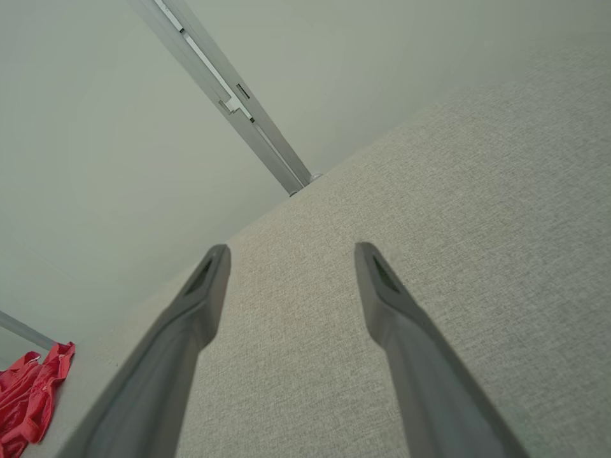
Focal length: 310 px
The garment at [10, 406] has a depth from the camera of 43.1 centimeters.
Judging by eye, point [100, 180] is 70.0 centimeters from the camera.
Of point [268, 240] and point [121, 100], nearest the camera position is point [268, 240].
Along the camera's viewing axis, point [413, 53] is 63.9 centimeters out.
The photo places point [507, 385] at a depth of 16.4 centimeters.
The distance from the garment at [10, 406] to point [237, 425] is 47.3 centimeters.
